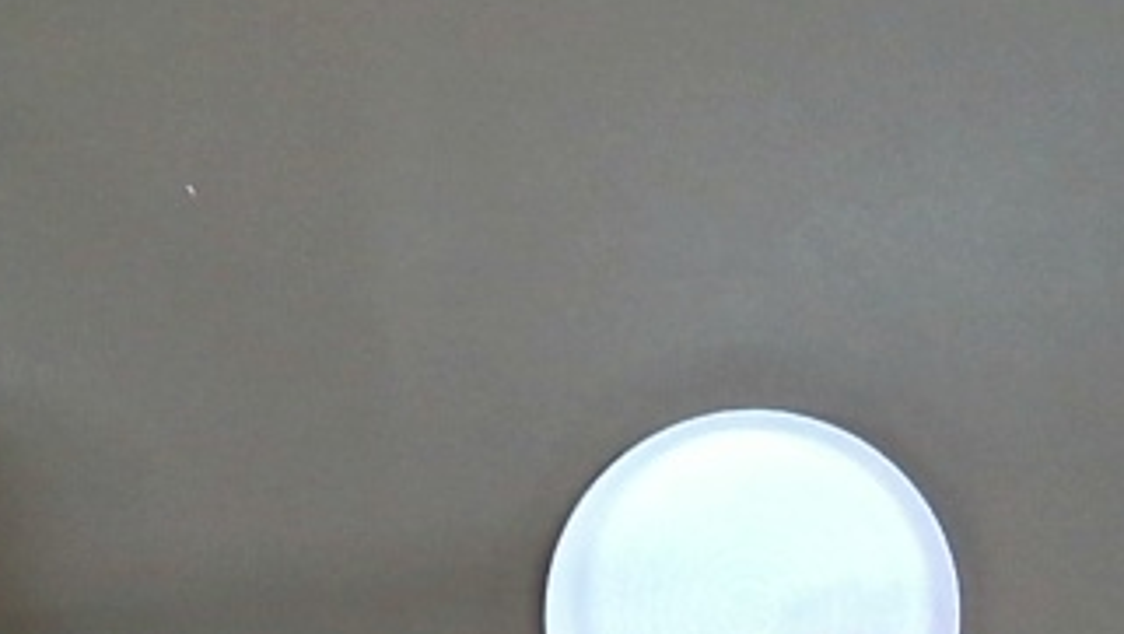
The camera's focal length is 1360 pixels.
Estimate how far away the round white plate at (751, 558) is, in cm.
60.7
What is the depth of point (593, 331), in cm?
61.1
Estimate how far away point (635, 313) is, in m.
0.610
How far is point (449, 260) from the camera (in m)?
0.610
